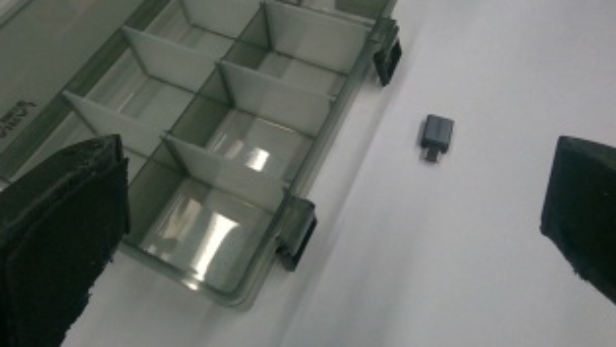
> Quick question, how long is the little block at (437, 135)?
1.0 in.
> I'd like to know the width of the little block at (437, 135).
About 0.6 in across.
